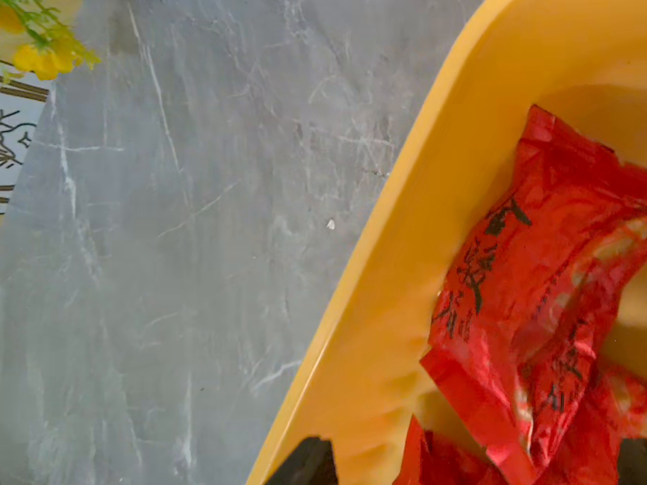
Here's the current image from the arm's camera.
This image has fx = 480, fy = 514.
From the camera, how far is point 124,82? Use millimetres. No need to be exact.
348 millimeters

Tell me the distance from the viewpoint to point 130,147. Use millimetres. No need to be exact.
340 millimeters

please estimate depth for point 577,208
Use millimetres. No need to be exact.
119 millimeters

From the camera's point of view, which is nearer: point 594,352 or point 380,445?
point 594,352

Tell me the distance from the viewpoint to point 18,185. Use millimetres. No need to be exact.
436 millimeters

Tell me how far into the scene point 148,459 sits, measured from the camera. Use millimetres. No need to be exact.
312 millimeters

